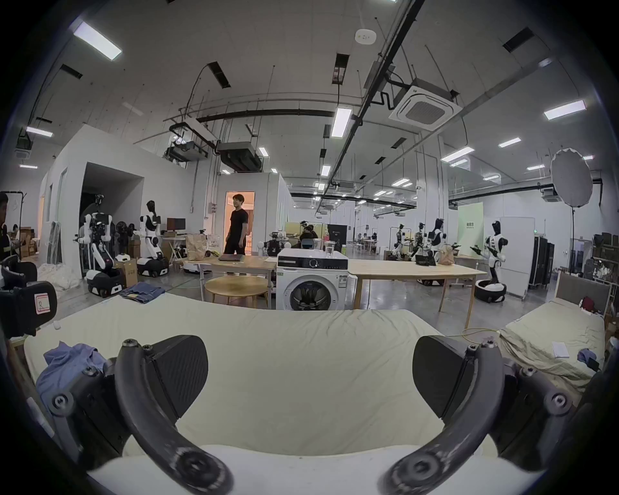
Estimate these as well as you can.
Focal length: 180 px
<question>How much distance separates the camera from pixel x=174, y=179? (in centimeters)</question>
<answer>About 455.9 centimeters.</answer>
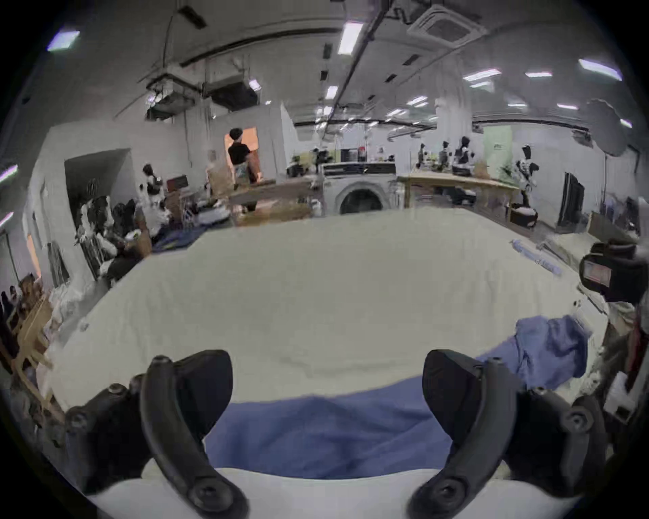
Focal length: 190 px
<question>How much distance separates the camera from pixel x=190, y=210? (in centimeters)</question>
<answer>About 361.1 centimeters.</answer>
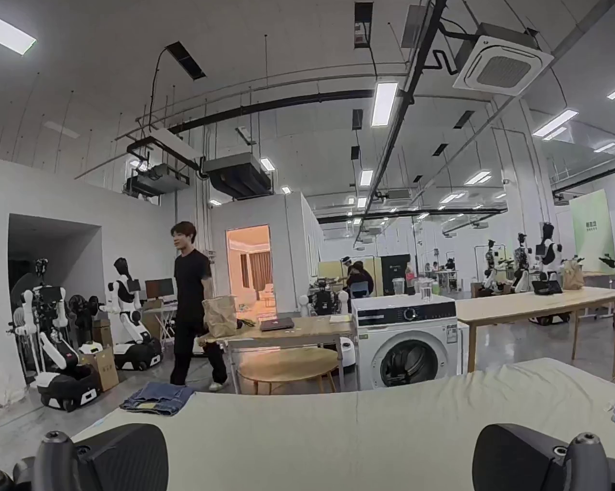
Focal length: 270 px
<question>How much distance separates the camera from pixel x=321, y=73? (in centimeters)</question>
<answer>About 404.8 centimeters.</answer>
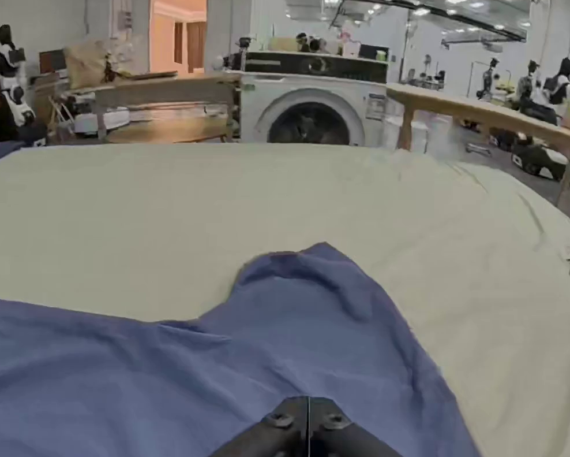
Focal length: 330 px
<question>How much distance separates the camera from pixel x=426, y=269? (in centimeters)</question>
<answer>About 39.2 centimeters.</answer>
